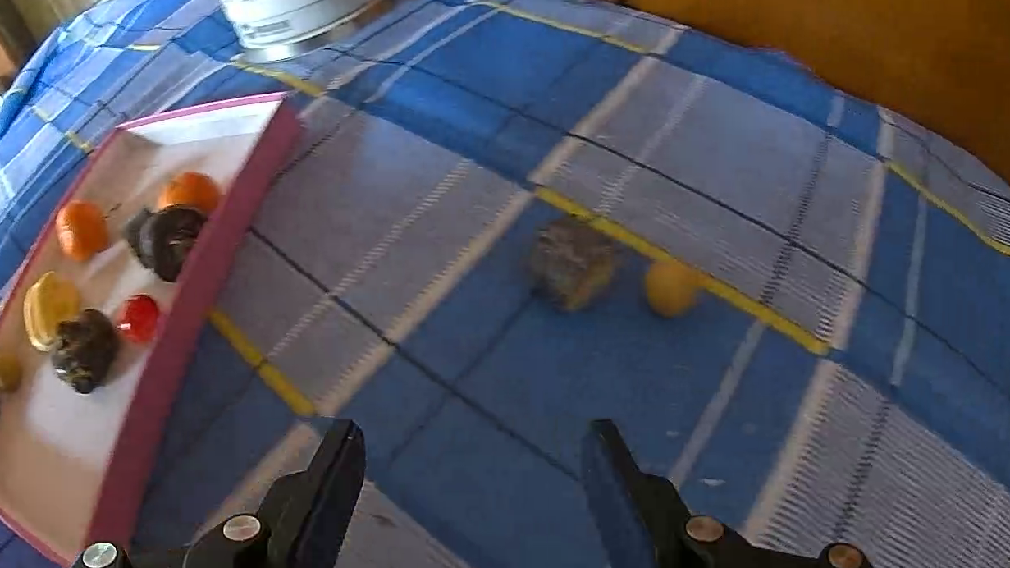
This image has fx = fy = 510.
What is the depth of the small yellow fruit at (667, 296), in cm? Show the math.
Actual size ≈ 2.4 cm
Edges: (658, 315), (684, 264)
Size in the image = √((684 - 658)² + (315 - 264)²) = 57 px
Distance from the camera = focal length × actual size / size in the image = 510 × 2.4 / 57 = 21.5 cm
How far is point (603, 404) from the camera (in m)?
0.20
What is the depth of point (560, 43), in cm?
32.9
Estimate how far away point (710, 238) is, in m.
0.23
